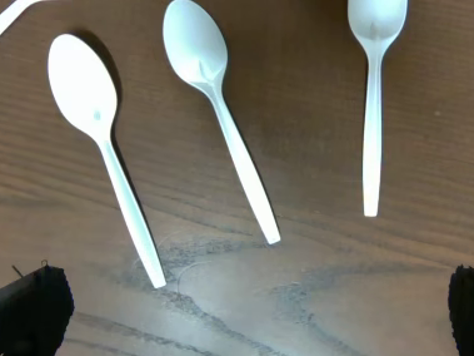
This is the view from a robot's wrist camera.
The TCP must translate sideways to align with the white handle at pixel (x=128, y=202), by 8.1 cm left.
The depth of the white handle at pixel (x=128, y=202) is 26.2 cm.
